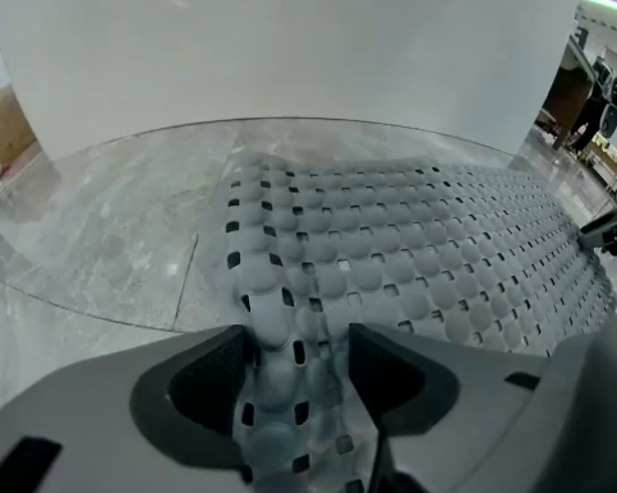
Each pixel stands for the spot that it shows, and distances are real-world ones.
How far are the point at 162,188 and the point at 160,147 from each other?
0.411 feet

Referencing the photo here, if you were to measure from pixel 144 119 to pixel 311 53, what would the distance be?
33.3cm

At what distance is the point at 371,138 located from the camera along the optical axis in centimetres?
27.1

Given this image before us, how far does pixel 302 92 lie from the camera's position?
26.9 centimetres

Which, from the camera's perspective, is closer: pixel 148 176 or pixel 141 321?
pixel 141 321

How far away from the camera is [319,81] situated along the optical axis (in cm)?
25.5

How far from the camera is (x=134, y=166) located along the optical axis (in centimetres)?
21.0

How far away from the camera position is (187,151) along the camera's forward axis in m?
0.229

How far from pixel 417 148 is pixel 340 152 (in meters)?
0.136

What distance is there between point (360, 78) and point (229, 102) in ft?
0.755

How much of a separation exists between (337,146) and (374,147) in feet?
0.185

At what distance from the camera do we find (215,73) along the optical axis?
0.223m

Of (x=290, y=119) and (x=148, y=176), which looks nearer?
(x=148, y=176)

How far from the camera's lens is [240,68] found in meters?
0.225

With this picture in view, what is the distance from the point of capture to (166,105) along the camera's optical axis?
0.810 feet

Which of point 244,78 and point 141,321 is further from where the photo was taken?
point 244,78

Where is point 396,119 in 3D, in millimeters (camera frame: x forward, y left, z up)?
(311, -173, 239)

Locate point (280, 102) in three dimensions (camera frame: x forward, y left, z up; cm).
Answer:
(28.1, 4.5, 24.8)

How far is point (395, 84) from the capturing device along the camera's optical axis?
258 millimetres

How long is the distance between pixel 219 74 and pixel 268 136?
146 mm

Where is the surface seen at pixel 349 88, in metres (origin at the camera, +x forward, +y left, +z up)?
(0.267, -0.074, 0.266)
